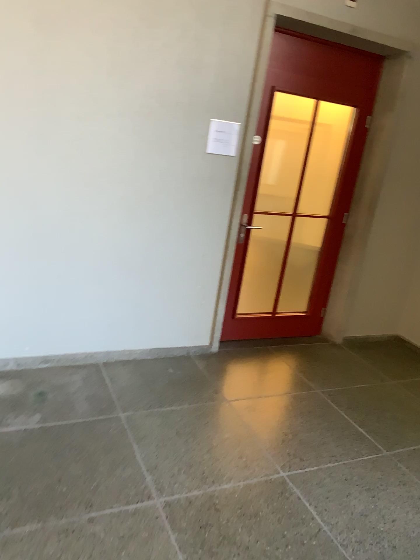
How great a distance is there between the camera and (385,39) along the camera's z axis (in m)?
3.34

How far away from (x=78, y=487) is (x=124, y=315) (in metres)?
1.32

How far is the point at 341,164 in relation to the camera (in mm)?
3791

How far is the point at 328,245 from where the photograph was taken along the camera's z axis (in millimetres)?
3996

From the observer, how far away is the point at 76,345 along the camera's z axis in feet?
10.4

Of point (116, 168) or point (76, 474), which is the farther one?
point (116, 168)

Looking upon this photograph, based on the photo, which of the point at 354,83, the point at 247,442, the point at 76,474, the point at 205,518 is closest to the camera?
the point at 205,518

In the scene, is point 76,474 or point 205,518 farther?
point 76,474

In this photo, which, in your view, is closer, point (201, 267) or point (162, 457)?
point (162, 457)

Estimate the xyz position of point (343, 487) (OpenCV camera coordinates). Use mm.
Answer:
(686, 1093, 2373)

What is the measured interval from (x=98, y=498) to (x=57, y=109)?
2059 millimetres

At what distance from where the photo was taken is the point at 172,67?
2.84 metres

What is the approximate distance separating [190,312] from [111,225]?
909mm

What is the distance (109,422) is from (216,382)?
33.8 inches

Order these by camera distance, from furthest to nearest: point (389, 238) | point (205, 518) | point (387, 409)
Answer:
point (389, 238) > point (387, 409) > point (205, 518)

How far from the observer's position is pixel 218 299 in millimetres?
3523

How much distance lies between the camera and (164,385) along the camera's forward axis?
308 centimetres

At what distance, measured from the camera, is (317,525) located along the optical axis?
2.12 meters

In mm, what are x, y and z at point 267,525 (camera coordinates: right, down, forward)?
(258, 1124, 2080)

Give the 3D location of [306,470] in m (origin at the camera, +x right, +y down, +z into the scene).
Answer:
(0.51, 1.04, 2.46)

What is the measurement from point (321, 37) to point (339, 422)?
2.59 meters

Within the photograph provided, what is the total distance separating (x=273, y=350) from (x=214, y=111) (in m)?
1.95

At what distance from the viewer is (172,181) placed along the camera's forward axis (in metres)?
3.08
